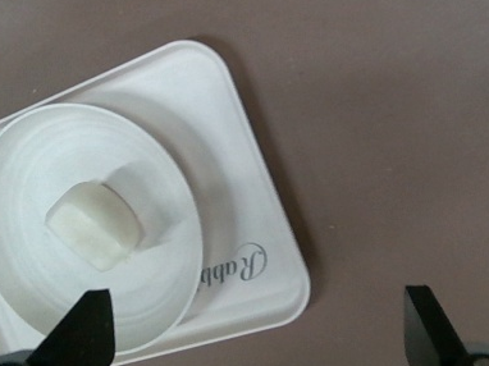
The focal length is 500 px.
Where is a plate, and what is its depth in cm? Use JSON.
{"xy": [13, 172], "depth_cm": 39.3}
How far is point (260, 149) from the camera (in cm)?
35.7
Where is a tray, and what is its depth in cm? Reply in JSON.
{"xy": [251, 190], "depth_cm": 36.1}
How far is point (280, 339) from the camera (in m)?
0.377
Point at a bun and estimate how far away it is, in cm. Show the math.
Position in the image: (95, 224)
Endpoints: (65, 193), (127, 255)
Size in the image = sqrt((127 - 65)^2 + (255 - 193)^2) = 88 px
Real size: about 6.3 cm
Depth = focal length * real size / size in the image = 500 * 6.3 / 88 = 35.8 cm
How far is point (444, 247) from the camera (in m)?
0.337
